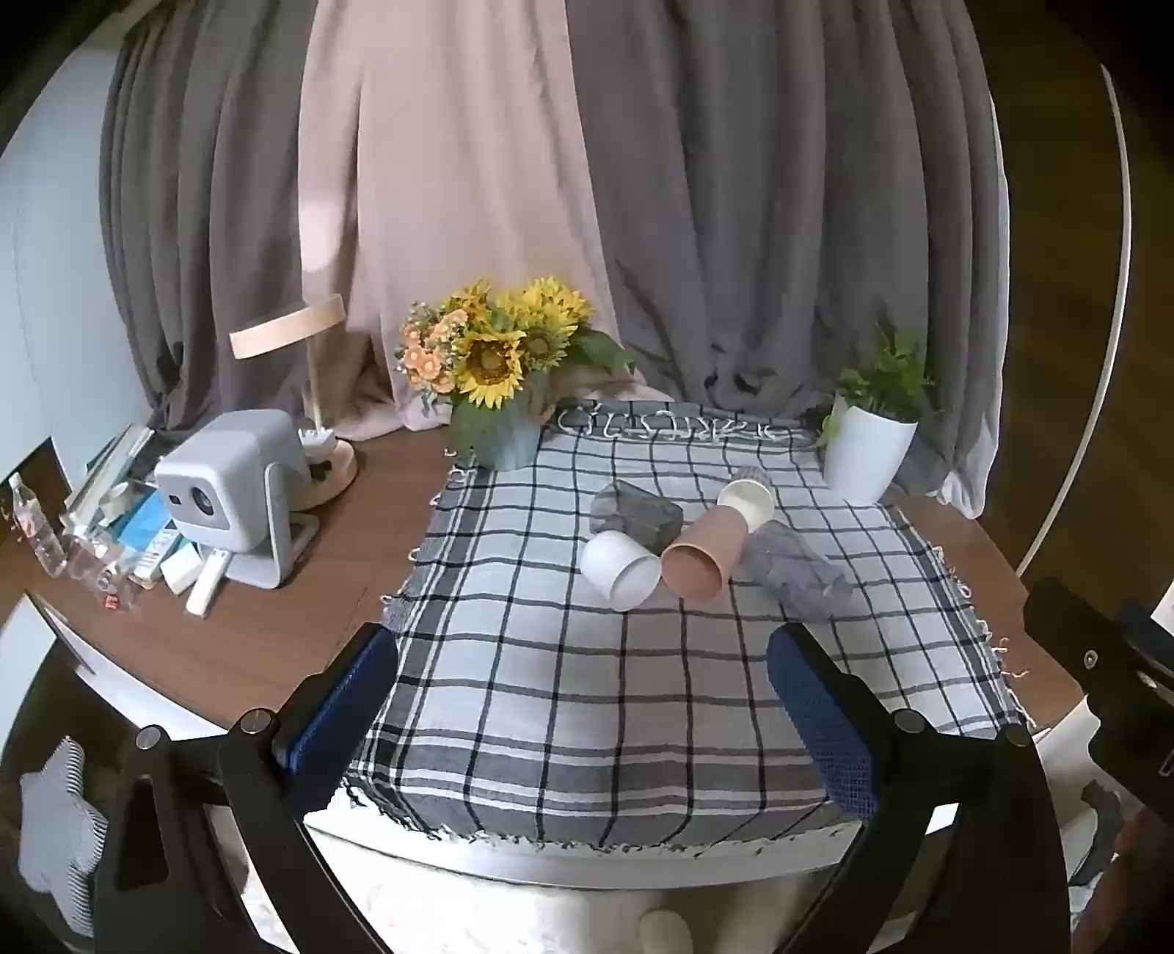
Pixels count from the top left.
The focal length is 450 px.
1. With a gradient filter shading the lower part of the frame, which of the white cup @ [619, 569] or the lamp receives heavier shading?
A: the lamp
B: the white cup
B
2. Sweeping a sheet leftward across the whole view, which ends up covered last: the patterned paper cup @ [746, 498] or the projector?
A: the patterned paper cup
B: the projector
B
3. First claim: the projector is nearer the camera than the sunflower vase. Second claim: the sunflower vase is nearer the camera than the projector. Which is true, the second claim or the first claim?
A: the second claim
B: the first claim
B
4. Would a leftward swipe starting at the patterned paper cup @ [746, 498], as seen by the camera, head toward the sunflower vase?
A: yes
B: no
A
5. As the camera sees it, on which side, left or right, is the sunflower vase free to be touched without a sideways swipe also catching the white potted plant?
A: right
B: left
B
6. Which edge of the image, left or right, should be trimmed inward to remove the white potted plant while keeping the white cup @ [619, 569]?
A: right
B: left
A
